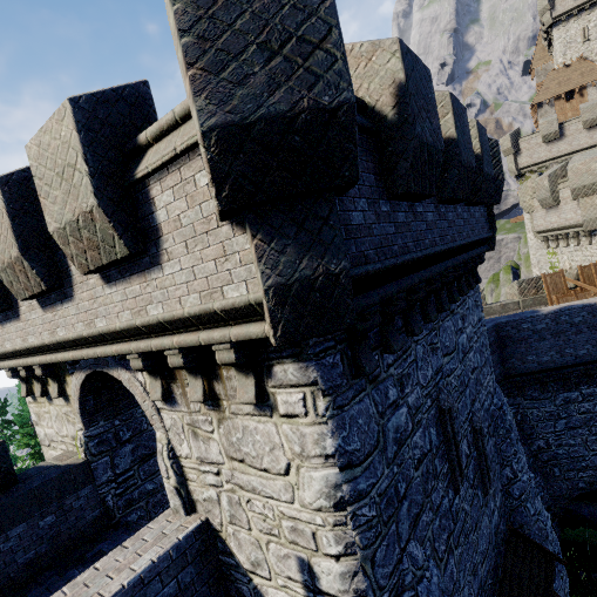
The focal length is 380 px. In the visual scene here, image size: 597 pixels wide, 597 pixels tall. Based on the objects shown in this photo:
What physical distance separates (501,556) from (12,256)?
13207 millimetres

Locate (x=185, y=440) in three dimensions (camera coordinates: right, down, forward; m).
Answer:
(-1.83, 2.31, 5.82)

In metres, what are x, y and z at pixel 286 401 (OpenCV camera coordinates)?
(-0.15, 1.27, 4.49)

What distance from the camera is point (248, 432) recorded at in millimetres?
4975

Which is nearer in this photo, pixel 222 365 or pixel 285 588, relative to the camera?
pixel 222 365

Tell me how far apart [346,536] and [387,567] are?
0.90 m

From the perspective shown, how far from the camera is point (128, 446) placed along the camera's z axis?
8526mm

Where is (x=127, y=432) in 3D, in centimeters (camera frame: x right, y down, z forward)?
(-412, 322, 856)

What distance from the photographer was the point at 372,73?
199 inches

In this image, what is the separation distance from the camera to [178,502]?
595cm

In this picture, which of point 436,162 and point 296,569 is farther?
point 436,162

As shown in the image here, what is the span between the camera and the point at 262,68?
10.5 feet

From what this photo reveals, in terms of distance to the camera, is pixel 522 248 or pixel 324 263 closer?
pixel 324 263

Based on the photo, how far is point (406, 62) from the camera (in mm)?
4908

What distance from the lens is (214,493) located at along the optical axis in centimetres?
567

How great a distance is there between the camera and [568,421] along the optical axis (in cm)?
1807

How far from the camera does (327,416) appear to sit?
436cm

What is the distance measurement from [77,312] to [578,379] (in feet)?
67.9

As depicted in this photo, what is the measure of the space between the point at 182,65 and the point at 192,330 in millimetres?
2790

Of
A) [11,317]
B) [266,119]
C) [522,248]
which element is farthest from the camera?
[522,248]

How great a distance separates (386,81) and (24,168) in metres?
5.62

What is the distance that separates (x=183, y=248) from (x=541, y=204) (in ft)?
85.9

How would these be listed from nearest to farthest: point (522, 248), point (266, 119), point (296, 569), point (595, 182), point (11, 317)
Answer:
point (266, 119) → point (296, 569) → point (11, 317) → point (595, 182) → point (522, 248)
